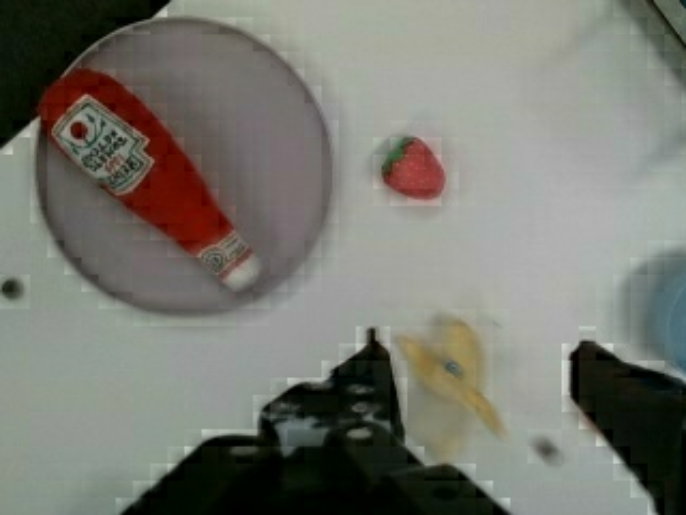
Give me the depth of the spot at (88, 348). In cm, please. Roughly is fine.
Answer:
It's 59 centimeters away.
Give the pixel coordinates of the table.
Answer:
(537, 215)
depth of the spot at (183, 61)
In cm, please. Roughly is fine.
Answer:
I'd estimate 58 centimeters.
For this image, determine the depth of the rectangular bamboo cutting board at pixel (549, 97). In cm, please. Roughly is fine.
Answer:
I can't see the rectangular bamboo cutting board here.
